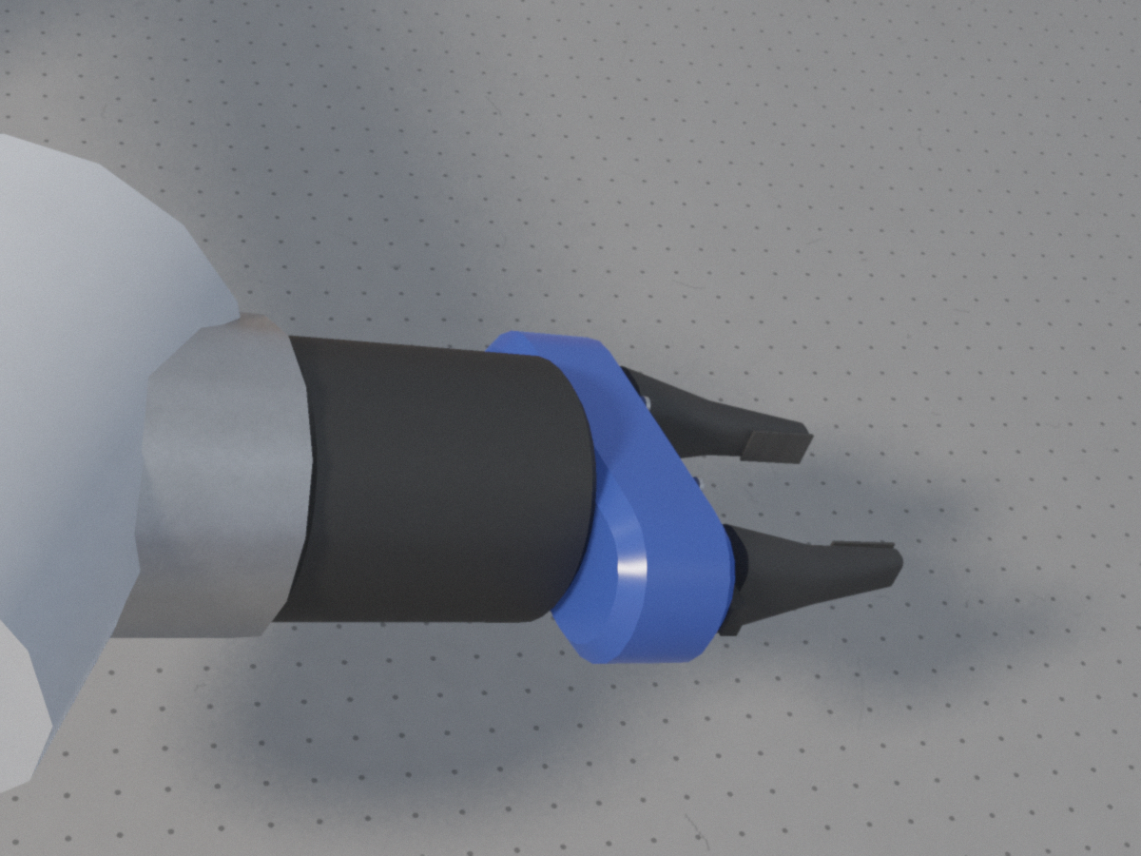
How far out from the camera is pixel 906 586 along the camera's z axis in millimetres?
685

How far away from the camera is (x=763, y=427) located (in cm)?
54.8

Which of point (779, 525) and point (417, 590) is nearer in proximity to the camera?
point (417, 590)

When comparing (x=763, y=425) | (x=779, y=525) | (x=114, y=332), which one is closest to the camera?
(x=114, y=332)

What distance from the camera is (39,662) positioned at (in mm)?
366

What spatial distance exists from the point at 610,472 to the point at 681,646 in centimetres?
4.6

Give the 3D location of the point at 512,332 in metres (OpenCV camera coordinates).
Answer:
(-0.015, -0.026, 0.515)

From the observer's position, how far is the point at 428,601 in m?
0.45

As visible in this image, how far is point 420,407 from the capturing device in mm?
442

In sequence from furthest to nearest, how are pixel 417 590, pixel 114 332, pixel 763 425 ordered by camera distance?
pixel 763 425 → pixel 417 590 → pixel 114 332

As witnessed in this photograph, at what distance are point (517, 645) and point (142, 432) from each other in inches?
9.89

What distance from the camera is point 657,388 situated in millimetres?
530

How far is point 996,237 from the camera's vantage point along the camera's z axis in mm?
842

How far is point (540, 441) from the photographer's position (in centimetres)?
45.5

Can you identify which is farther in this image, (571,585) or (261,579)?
(571,585)

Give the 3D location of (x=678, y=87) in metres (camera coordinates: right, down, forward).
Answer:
(0.049, -0.155, 0.873)

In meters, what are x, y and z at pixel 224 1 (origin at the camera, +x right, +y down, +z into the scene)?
(-0.153, -0.189, 0.849)

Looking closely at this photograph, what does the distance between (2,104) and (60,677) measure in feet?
1.48

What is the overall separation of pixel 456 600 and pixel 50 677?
113mm

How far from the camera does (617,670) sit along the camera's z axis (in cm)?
63.2

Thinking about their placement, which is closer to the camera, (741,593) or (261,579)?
(261,579)

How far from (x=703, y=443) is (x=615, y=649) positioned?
9.8 cm

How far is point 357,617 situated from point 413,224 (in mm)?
339
